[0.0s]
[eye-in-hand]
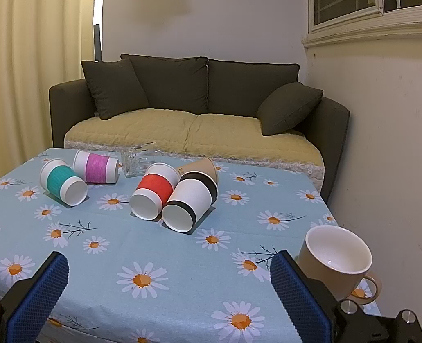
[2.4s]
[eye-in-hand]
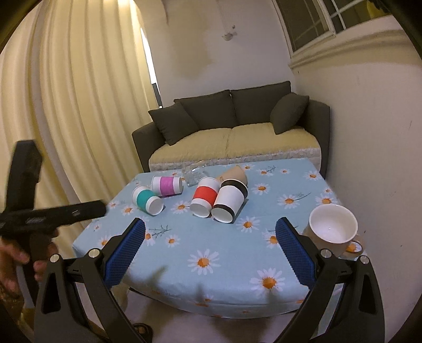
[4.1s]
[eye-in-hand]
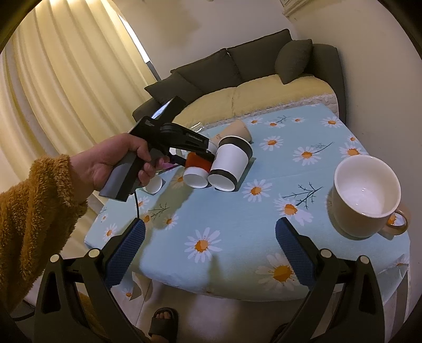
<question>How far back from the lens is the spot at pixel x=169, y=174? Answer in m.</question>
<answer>0.465 metres</answer>
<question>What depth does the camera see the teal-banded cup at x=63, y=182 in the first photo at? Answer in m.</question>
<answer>0.399 metres</answer>
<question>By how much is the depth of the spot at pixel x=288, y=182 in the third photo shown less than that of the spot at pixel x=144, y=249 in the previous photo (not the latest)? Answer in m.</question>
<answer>0.080 metres</answer>
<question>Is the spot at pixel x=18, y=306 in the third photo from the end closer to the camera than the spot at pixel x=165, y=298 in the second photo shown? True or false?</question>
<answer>True</answer>
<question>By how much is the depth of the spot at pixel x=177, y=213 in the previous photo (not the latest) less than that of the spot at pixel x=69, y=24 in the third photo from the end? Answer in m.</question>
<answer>0.753 metres</answer>
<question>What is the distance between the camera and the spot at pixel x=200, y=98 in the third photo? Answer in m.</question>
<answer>1.141 metres</answer>
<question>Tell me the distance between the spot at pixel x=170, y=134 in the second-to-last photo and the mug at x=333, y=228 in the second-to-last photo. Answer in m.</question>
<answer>1.170 metres</answer>
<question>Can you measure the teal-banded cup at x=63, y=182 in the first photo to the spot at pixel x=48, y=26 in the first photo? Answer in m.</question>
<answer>1.207 metres</answer>
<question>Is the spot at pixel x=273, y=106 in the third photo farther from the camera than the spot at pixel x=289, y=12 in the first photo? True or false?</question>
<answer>False</answer>
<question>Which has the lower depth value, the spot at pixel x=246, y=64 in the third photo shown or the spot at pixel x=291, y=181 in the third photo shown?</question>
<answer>The spot at pixel x=291, y=181 in the third photo shown</answer>
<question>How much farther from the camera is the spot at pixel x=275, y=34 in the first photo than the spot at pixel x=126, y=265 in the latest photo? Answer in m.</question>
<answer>1.333 metres</answer>
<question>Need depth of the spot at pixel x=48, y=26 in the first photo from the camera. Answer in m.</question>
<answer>1.006 metres</answer>
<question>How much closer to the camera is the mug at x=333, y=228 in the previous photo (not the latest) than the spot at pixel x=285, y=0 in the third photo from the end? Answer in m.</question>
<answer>1.087 metres</answer>
